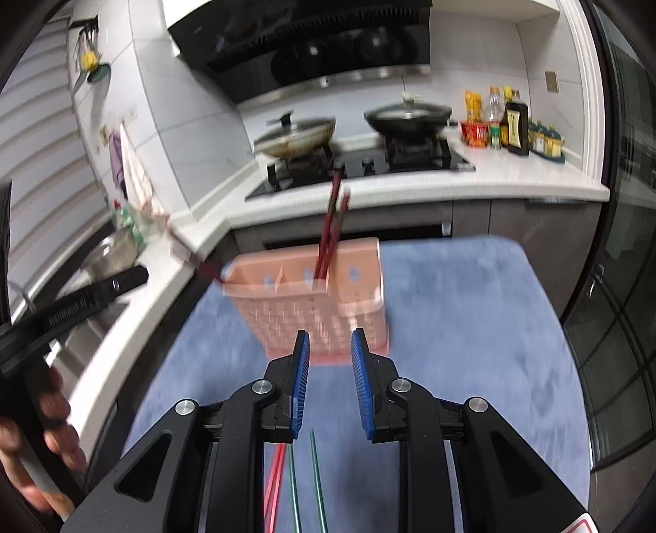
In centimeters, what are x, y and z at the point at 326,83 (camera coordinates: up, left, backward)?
(80.9, 1.1, -84.5)

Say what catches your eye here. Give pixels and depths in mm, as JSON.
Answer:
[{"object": "pink caddy", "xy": [324, 295], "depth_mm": 259}]

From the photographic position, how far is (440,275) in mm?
415

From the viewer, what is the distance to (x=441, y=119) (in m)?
0.643

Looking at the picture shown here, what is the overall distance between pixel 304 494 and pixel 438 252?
455 mm

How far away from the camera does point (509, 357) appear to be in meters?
0.268

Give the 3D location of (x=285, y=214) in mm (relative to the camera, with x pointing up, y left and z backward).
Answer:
(176, 124, -707)

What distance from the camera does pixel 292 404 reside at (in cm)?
7.3

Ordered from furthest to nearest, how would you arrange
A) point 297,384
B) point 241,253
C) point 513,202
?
point 241,253
point 513,202
point 297,384

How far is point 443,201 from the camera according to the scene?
61.5cm

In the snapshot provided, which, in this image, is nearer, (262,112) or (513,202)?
(513,202)

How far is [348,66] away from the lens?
2.494 ft

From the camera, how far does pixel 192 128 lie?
0.726 meters

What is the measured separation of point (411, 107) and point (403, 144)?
0.478 ft

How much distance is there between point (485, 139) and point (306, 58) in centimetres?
78.6

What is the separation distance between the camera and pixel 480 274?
39.1 cm

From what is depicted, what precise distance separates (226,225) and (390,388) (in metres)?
0.771
